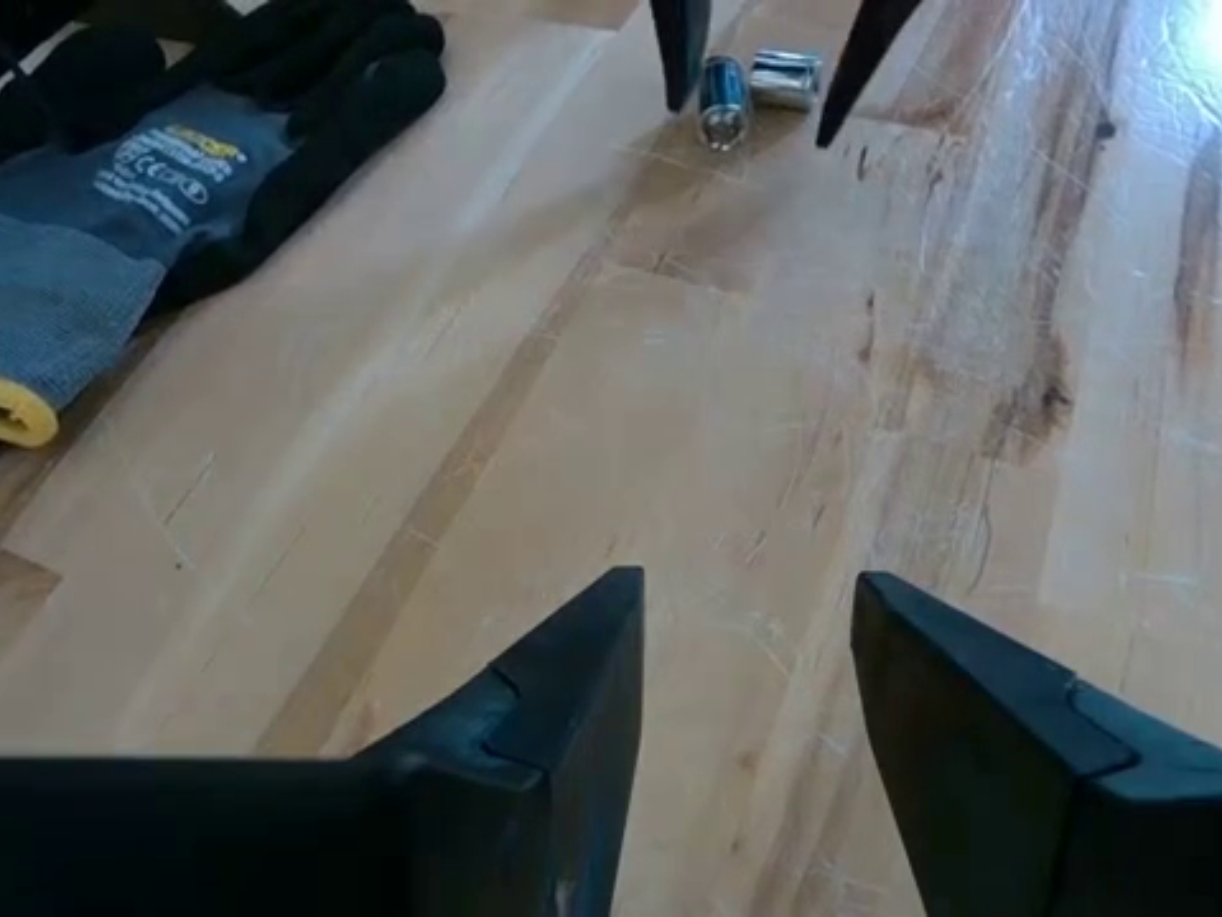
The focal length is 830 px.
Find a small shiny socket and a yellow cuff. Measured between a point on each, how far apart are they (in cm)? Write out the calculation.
Small shiny socket: at (726, 100), depth: about 25.8 cm
Yellow cuff: at (1, 408), depth: about 21.3 cm
Offset across the image: about 21.8 cm
Depth offset = 25.8 - 21.3 = 4.5 cm
Total distance = sqrt(offset across the image^2 + depth offset^2) = sqrt(21.8^2 + 4.5^2) = 22.3 cm
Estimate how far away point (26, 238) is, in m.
0.24
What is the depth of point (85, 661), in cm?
19.4
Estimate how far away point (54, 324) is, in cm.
22.4
